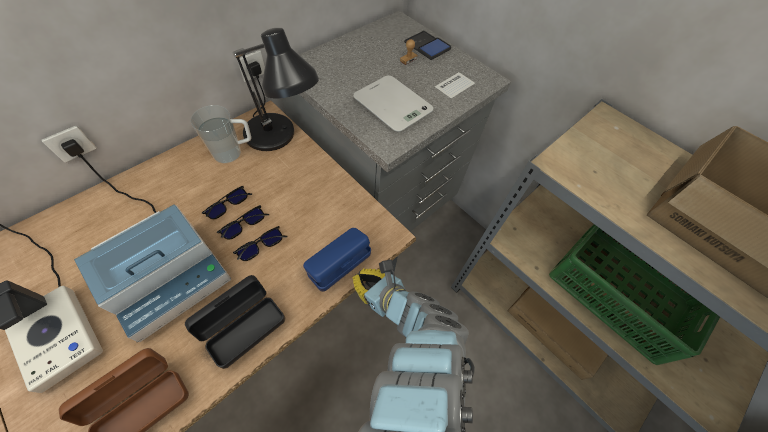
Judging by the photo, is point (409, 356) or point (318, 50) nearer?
point (409, 356)

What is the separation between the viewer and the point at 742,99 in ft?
2.802

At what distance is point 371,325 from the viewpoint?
161.8cm

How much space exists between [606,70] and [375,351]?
1354 millimetres

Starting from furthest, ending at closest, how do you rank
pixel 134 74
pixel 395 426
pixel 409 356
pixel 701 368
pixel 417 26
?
pixel 417 26
pixel 701 368
pixel 134 74
pixel 409 356
pixel 395 426

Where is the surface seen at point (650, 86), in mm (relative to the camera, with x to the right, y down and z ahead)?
(748, -363, 982)

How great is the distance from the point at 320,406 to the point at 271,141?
1.069m

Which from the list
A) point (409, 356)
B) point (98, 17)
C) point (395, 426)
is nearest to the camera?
point (395, 426)

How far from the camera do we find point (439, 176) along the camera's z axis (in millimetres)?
1475

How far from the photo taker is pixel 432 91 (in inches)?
46.72

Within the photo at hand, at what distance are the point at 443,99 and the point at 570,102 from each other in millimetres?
430

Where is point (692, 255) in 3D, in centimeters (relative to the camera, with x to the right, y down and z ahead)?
(71.8, 9.2, 81.4)

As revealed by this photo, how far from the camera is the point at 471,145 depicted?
1.498 meters

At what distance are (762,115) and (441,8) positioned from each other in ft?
3.357

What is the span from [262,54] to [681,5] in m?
1.161

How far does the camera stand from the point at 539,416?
146.1cm

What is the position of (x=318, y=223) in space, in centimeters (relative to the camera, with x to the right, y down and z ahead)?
(-19.2, 2.2, 102.6)

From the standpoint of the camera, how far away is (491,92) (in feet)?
3.945

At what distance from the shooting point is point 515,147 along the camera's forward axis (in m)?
1.460

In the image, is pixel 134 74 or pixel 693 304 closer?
pixel 134 74

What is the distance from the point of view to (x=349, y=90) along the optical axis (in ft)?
3.819

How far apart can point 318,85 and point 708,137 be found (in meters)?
1.141

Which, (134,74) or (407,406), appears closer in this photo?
(407,406)
